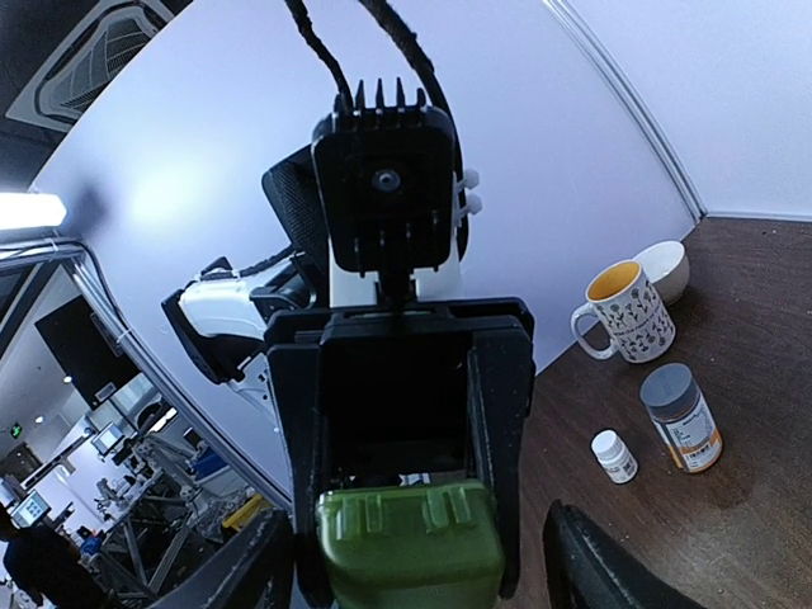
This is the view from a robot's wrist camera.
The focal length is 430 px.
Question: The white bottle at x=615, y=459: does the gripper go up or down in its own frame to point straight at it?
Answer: Down.

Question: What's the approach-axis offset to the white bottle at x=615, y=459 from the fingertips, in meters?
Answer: About 0.228 meters.

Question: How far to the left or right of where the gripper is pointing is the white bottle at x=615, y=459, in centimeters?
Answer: Right 20.6 centimeters.

